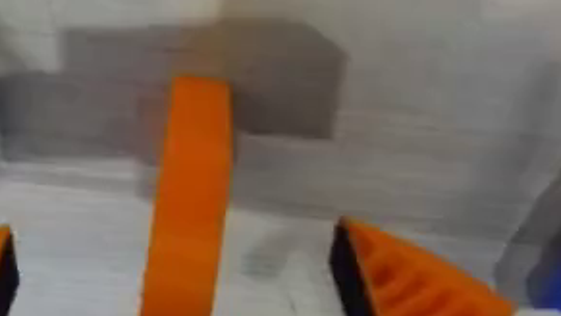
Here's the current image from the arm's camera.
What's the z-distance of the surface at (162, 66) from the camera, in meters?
0.24 m
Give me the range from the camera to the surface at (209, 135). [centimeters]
21 cm
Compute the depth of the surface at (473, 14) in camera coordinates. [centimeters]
24 cm
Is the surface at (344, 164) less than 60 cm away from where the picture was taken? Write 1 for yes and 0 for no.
1
